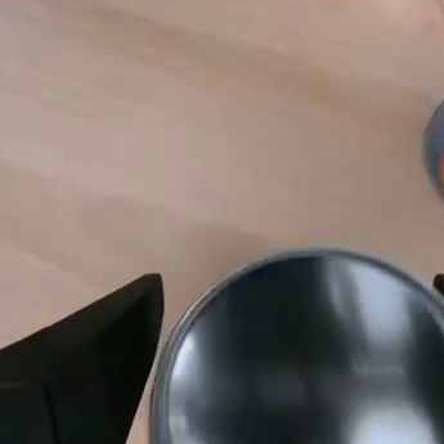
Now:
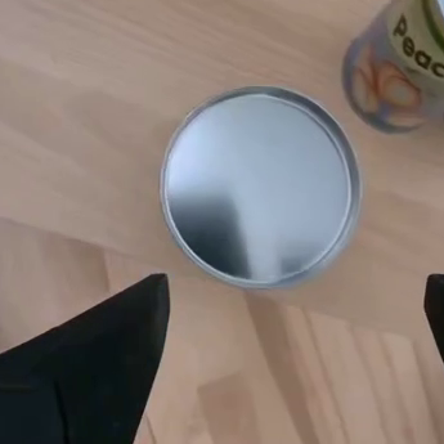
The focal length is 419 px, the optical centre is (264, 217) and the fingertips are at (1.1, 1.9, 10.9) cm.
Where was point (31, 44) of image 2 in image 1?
[42, 145]
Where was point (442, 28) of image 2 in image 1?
out of view
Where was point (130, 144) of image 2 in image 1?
[152, 258]
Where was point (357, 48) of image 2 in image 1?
out of view
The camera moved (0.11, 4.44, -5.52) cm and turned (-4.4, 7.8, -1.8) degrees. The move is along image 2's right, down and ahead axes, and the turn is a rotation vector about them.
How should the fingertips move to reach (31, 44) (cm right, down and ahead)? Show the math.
Same point in image 1: (42, 145)
Lens distortion: small
Corrected for the turn = (42, 145) rotated by (4.4, -7.8, 1.8) degrees = (-39, 95)
Disparity in x = -39 - 31 = -70 px
Pixels from centre = -39 - 264 = -303 px
Depth = (focal length * move right - pixels from centre * move ahead) / disparity = (419 * 0.11 - (-303) * (-5.52)) / (-70) = (46.09 - 1672.56) / (-70) = -1626.47 / (-70) = 23.2 cm
Right of the camera ≈ -13.1 cm
Down from the camera ≈ -9.7 cm
Offset = (right, down, depth) - fingertips = (-13.1, -9.7, 23.2) - (1.1, 1.9, 10.9) = (-14.2, -11.6, 12.3) cm
Would closing now pinch that exact spot? no
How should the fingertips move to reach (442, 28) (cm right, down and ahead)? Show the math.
Same point in image 1: out of view, so can't triangulate
Depth by eye ≈ 16.2 cm
Right of the camera = (x - centre x) * depth / focal length = (442 - 264) * 16.2 / 419 = 6.9 cm
Down from the camera = (y - centre y) * depth / focal length = (28 - 217) * 16.2 / 419 = -7.3 cm
Offset = (right, down, depth) - fingertips = (6.9, -7.3, 16.2) - (1.1, 1.9, 10.9) = (5.8, -9.2, 5.3) cm
Would closing now pinch that exact spot? no
